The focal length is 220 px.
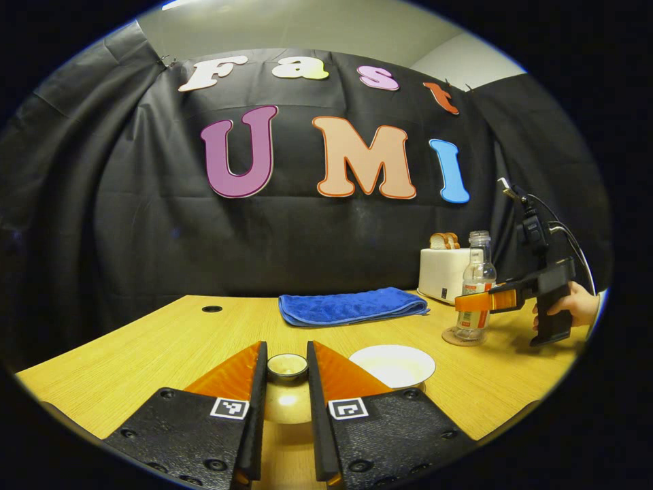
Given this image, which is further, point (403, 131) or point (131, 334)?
point (403, 131)

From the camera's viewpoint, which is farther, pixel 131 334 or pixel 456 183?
pixel 456 183

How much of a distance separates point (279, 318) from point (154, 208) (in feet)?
1.829

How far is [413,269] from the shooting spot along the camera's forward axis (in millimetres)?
719

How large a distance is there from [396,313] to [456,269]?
8.69 inches

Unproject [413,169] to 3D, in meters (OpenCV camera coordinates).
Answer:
(0.322, -0.301, 0.702)

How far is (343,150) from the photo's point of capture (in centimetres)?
64.9

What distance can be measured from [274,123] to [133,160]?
1.659 feet

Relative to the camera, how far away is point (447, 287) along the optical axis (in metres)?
0.537

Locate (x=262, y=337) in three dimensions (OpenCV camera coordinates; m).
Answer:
(-0.108, 0.189, 0.344)

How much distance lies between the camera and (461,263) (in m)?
0.505

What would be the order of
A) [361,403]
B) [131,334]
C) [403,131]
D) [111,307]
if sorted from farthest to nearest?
[403,131] > [111,307] > [131,334] > [361,403]

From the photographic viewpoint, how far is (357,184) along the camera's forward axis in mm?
666

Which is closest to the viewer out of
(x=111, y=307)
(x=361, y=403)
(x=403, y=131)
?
(x=361, y=403)

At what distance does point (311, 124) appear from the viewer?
2.086 ft

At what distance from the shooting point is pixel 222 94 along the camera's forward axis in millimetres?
579

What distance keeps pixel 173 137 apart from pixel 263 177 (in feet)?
1.300

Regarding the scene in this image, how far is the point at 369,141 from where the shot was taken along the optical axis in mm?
664

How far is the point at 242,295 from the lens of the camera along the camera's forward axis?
63.3 centimetres

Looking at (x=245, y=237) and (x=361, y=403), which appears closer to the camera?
(x=361, y=403)

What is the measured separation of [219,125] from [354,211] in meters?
0.573

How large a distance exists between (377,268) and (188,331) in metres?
0.575

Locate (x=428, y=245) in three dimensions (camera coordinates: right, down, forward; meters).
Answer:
(0.367, -0.001, 0.718)
